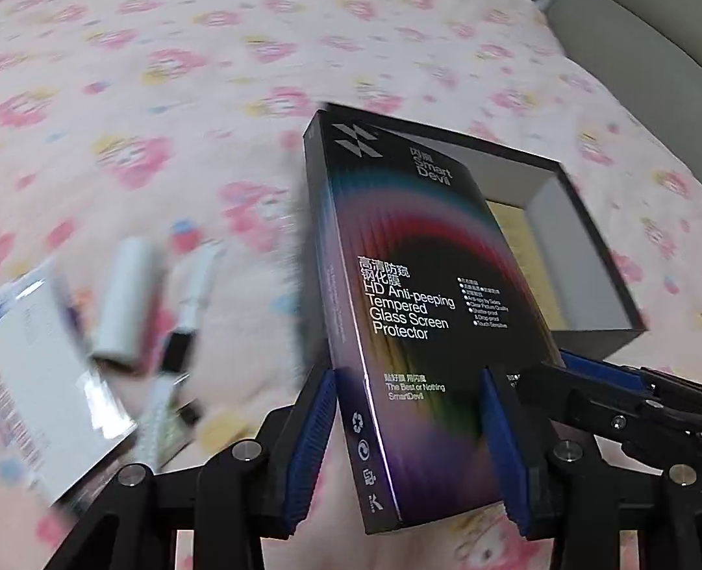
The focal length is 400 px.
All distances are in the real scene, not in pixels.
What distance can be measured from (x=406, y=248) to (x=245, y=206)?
0.269 metres

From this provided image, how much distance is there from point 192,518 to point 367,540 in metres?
0.222

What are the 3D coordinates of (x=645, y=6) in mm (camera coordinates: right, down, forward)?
(863, -862, 740)

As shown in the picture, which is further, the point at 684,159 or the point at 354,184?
the point at 684,159

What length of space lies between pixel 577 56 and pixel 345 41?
78.8cm

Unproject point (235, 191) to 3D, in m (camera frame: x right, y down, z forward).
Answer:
(-0.116, -0.091, 0.378)

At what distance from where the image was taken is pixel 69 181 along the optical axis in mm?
322

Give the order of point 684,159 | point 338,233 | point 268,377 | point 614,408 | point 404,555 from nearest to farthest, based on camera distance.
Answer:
point 614,408 → point 338,233 → point 404,555 → point 268,377 → point 684,159

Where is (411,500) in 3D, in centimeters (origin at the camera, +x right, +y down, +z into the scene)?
(1.4, 5.5, 9.1)

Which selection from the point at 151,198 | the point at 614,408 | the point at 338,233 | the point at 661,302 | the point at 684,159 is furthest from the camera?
the point at 684,159

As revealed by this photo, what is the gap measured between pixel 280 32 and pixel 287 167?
369 mm

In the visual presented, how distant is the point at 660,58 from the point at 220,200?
1.136 metres

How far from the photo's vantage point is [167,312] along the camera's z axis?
299mm

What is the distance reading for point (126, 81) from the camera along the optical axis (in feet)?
1.405

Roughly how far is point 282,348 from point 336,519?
0.450 feet

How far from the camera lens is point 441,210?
0.539ft

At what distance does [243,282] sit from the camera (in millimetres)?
330

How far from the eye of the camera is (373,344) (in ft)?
0.371

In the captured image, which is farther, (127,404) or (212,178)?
(212,178)

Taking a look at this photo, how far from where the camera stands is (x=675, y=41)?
0.678m

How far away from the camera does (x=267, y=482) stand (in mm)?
72

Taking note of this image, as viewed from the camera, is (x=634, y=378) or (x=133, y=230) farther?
(x=133, y=230)

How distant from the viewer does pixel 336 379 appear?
11.6 centimetres
